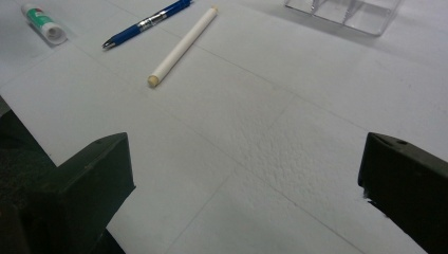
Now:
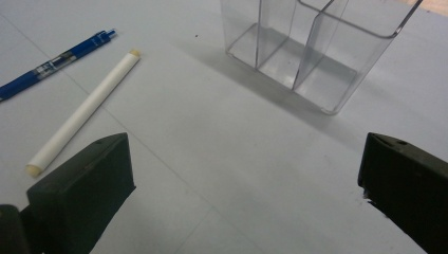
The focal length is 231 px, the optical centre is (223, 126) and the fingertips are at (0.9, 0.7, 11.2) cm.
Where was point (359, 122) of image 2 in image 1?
[398, 40]
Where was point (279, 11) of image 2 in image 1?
out of view
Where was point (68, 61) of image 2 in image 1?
[160, 19]
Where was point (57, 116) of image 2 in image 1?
[160, 52]
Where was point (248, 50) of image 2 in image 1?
[303, 2]
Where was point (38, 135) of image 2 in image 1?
[148, 64]
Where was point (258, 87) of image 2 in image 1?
[315, 24]
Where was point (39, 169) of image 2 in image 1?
[158, 80]
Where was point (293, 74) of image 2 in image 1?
[342, 14]
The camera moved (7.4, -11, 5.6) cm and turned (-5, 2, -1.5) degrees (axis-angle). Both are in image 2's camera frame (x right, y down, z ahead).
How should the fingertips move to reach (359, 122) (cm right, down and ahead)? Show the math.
Same point in image 1: (398, 40)
Lens distortion: small
Without the rotation = (398, 40) rotated by (5, -2, 1.5) degrees = (394, 23)
Parallax in y = 23 - 122 = -99 px
Pixels from centre = 23 - 126 = -103 px
Depth = (focal length * move down - pixels from centre * move ahead) / parallax = (231 * (-11) - (-103) * 5.6) / (-99) = (-2541 - (-576.8)) / (-99) = -1964.2 / (-99) = 19.8 cm
Right of the camera ~ 11.8 cm
Down from the camera ~ -0.4 cm
From the fingertips = (right, down, depth) - fingertips = (11.8, -0.4, 19.8) - (0.9, 0.7, 11.2) = (10.9, -1.1, 8.6) cm
Would the fingertips close on that exact spot? no
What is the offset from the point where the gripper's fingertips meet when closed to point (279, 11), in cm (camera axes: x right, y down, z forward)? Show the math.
Same point in image 1: out of view, so can't triangulate
Depth ~ 17.6 cm
Right of the camera = (x - centre x) * depth / focal length = (279 - 223) * 17.6 / 231 = 4.3 cm
Down from the camera = (y - centre y) * depth / focal length = (11 - 126) * 17.6 / 231 = -8.8 cm
From the fingertips = (right, down, depth) - fingertips = (4.3, -8.8, 17.6) - (0.9, 0.7, 11.2) = (3.4, -9.5, 6.4) cm
Would the fingertips close on that exact spot? no
